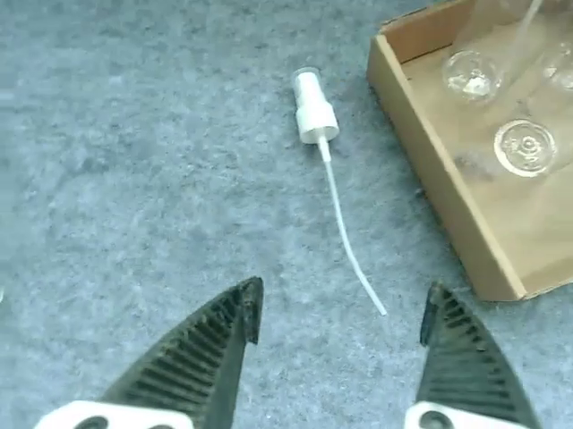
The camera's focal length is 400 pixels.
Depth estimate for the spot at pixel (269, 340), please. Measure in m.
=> 0.221 m
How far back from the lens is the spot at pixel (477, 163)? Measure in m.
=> 0.238 m
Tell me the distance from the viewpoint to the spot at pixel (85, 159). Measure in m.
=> 0.242 m
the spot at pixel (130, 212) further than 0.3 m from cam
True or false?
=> False
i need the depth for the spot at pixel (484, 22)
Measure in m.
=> 0.245 m
